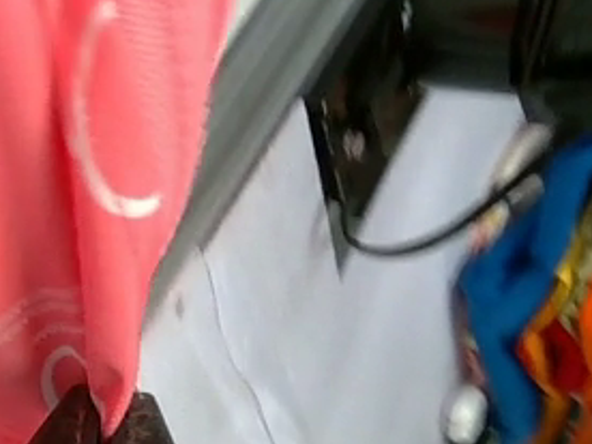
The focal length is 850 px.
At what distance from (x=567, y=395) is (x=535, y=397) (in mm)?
27

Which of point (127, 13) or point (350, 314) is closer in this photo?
point (127, 13)

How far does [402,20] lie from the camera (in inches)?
17.55

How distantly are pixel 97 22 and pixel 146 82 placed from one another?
14 mm

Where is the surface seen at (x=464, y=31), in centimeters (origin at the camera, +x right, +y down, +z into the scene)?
(7.7, -8.9, 43.2)

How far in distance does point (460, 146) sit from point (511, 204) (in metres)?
0.119

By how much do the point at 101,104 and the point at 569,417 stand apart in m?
0.707

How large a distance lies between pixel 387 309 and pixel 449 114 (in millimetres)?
134

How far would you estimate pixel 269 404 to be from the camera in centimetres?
40.6

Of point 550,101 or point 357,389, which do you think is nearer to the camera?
point 550,101

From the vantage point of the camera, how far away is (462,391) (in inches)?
30.00

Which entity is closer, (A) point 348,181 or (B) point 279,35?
(B) point 279,35

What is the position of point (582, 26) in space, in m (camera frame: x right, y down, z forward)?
(0.117, -0.080, 0.388)

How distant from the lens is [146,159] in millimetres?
154

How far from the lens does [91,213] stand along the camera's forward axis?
144mm

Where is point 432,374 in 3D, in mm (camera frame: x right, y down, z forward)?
(104, 119, 675)

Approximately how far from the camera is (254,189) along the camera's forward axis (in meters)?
0.355

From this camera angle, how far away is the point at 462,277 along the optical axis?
2.266 feet

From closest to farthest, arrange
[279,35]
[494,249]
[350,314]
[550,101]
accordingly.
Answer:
[279,35]
[550,101]
[350,314]
[494,249]

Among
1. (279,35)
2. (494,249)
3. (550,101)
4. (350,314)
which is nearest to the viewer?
(279,35)

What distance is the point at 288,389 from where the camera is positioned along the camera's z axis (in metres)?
0.425

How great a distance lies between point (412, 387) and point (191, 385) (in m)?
0.326

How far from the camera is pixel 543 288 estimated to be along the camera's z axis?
0.670 meters
